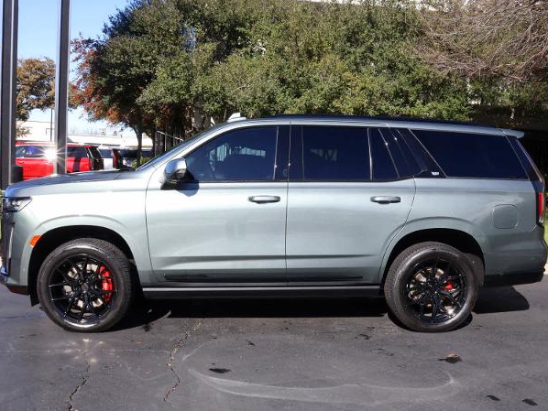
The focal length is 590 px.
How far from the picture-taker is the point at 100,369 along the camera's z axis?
4.45m

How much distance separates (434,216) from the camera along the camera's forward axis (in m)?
5.39

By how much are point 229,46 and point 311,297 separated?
15.8 metres

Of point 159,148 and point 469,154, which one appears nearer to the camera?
point 469,154

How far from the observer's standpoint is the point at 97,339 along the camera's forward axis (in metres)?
5.18

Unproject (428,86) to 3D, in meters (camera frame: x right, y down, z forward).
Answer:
(4.47, -3.45, 17.21)

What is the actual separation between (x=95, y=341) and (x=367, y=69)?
1366 centimetres

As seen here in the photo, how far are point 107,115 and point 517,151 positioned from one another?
30103mm

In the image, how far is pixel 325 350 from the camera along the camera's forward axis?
4980 millimetres

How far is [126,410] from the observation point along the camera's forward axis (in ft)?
12.2

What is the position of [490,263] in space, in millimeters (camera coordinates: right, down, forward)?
(2012, 536, 5507)

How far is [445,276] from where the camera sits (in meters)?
5.53

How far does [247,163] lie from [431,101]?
13286 millimetres

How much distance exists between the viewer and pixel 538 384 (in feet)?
14.1

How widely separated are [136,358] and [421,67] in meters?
13.4

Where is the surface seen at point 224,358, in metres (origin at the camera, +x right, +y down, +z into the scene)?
(-0.40, 1.22, 4.73)

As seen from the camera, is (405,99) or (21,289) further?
(405,99)

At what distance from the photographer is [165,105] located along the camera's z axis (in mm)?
21482

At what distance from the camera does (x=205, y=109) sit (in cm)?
1751

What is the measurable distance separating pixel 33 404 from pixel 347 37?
52.3 ft

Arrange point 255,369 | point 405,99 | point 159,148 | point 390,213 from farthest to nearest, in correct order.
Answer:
1. point 159,148
2. point 405,99
3. point 390,213
4. point 255,369

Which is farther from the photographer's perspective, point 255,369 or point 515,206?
point 515,206

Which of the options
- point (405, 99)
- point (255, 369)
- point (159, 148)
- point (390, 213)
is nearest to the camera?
point (255, 369)
